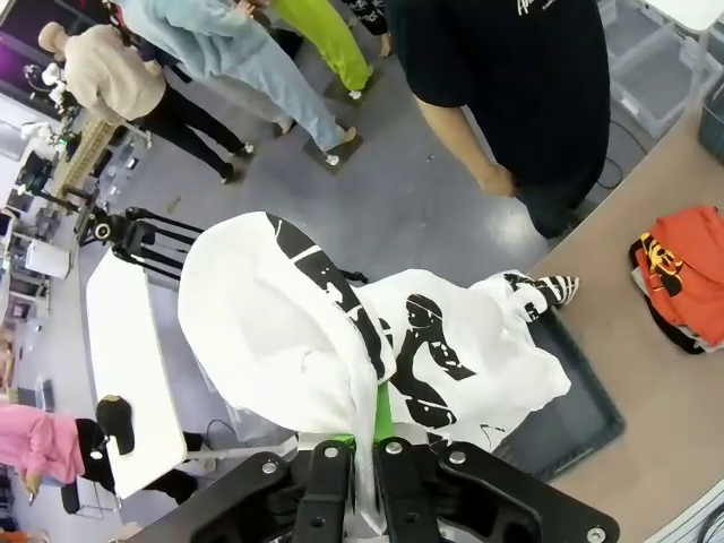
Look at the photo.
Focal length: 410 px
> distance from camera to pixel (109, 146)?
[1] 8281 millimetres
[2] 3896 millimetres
[2]
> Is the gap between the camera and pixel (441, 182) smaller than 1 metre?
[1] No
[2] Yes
[1]
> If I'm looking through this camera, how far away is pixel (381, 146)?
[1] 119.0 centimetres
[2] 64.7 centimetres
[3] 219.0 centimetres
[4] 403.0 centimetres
[3]
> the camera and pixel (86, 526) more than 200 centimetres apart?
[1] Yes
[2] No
[1]
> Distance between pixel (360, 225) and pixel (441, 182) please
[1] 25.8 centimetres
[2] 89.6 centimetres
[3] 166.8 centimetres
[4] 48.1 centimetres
[4]
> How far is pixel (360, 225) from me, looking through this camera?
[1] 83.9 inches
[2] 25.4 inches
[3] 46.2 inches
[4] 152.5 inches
[1]
